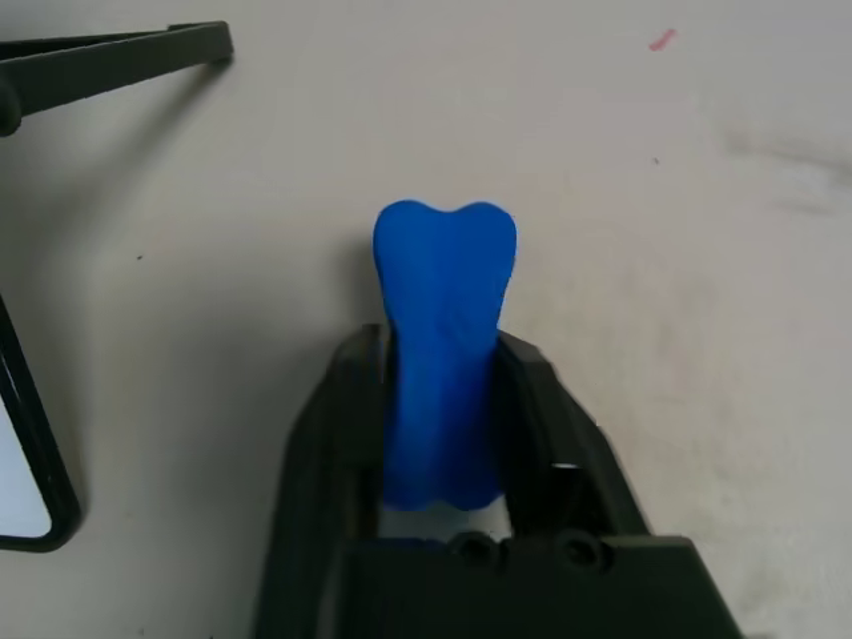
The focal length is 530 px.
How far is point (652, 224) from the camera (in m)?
0.147
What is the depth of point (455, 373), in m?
0.118
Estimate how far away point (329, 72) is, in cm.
17.0
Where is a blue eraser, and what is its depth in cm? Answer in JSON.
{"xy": [441, 346], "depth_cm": 11.7}
